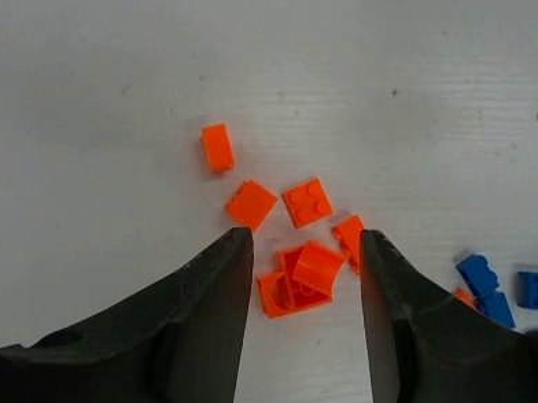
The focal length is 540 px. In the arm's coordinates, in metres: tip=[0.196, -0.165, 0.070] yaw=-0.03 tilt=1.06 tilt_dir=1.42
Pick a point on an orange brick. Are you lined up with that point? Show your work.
Orange brick: pixel (308, 204)
Spot straight below the gripper: (287, 247)
Offset right in the picture ≈ 0.009 m
Offset up in the picture ≈ 0.017 m
Picture right, in the arm's axes = (cos(yaw), sin(yaw)) = (cos(-0.03), sin(-0.03)) = (1.000, -0.030)
Picture up, in the arm's axes = (-sin(yaw), cos(yaw)) = (0.030, 1.000)
Move = offset right × picture right + offset up × picture up = 0.009 × (1.000, -0.030) + 0.017 × (0.030, 1.000) = (0.010, 0.017) m
Goal = tip + move = (0.196, -0.165) + (0.010, 0.017) = (0.206, -0.148) m
Length of the move = √(0.010² + 0.017²) = 0.01972 m
Lined up (within 0.02 m)? 0.01972 < 0.02, so yes
